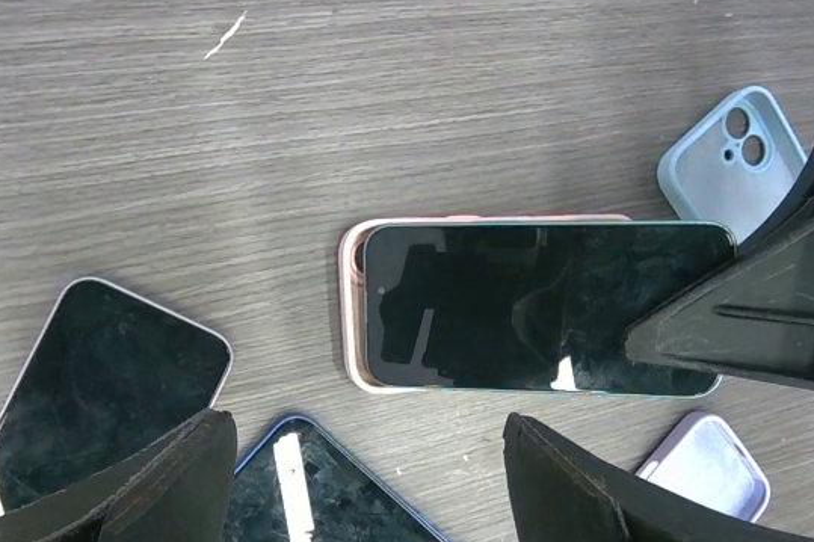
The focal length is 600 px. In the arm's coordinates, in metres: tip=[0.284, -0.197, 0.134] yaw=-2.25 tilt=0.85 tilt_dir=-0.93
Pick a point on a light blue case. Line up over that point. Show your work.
Light blue case: at (715, 177)
Spot straight below the gripper: (296, 379)
Offset right in the image ≈ 0.219 m
Offset up in the image ≈ 0.101 m
Image right, in the arm's axes = (cos(yaw), sin(yaw)) = (cos(-2.25), sin(-2.25)) = (-0.628, -0.778)
Image up, in the arm's axes = (-sin(yaw), cos(yaw)) = (0.778, -0.628)
Move = offset right × image right + offset up × image up = 0.219 × (-0.628, -0.778) + 0.101 × (0.778, -0.628) = (-0.059, -0.234) m
Target = tip + move = (0.284, -0.197) + (-0.059, -0.234) = (0.225, -0.431) m
Length of the move = √((-0.059)² + (-0.234)²) = 0.241 m
Lined up before the move (within 0.02 m)? 0.241 ≥ 0.02, so no
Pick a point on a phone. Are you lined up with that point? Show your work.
Phone: at (322, 536)
Spot straight below the gripper: (296, 379)
Offset right in the image ≈ 0.010 m
Offset up in the image ≈ -0.071 m
Image right, in the arm's axes = (cos(yaw), sin(yaw)) = (cos(-2.25), sin(-2.25)) = (-0.628, -0.778)
Image up, in the arm's axes = (-sin(yaw), cos(yaw)) = (0.778, -0.628)
Move = offset right × image right + offset up × image up = 0.010 × (-0.628, -0.778) + (-0.071) × (0.778, -0.628) = (-0.062, 0.037) m
Target = tip + move = (0.284, -0.197) + (-0.062, 0.037) = (0.222, -0.160) m
Length of the move = √((-0.062)² + 0.037²) = 0.072 m
Lined up (within 0.02 m)? 0.072 ≥ 0.02, so no
